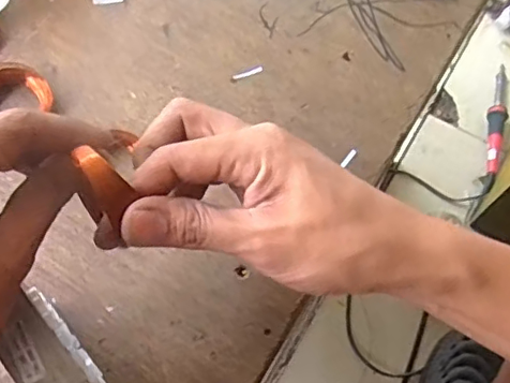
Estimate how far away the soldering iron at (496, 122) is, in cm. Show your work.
Opposite edges: (500, 67), (493, 184)
Actual span across the line of sight ≈ 18.5 cm
Apparent span = √((500 − 493)² + (184 − 67)²) = 117 px
Focal length ≈ 600 px
Depth = focal length × actual span / apparent span = 600 × 18.5 / 117 = 94.9 cm
